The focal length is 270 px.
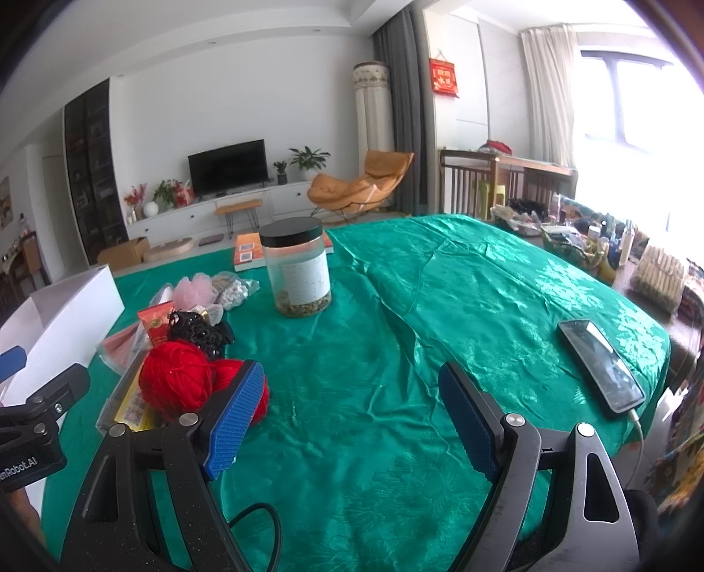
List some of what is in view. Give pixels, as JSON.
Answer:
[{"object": "black phone", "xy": [600, 365]}, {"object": "red yarn ball", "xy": [175, 378]}, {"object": "black lid", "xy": [292, 232]}]

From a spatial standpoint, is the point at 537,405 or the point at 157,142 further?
the point at 157,142

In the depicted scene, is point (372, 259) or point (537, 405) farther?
point (372, 259)

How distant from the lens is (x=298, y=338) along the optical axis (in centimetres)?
37.4

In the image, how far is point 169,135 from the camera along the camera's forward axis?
7.354ft

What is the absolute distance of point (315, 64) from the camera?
232.2cm

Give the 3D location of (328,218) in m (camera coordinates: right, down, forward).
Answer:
(-0.221, -0.785, 2.811)

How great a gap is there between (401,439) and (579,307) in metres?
0.433

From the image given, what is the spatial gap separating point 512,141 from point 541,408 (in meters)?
3.842

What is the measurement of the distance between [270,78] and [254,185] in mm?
1337

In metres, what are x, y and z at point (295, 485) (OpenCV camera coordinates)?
(-0.047, 0.169, 0.190)

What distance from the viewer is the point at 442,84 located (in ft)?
6.728

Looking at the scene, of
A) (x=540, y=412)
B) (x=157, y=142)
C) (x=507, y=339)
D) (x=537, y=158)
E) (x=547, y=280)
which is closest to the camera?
(x=540, y=412)

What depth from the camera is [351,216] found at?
8.771 feet

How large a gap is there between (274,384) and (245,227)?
2.870m

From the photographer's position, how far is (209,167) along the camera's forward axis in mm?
2558

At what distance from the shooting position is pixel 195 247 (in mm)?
2528

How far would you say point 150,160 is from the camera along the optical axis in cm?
228.4
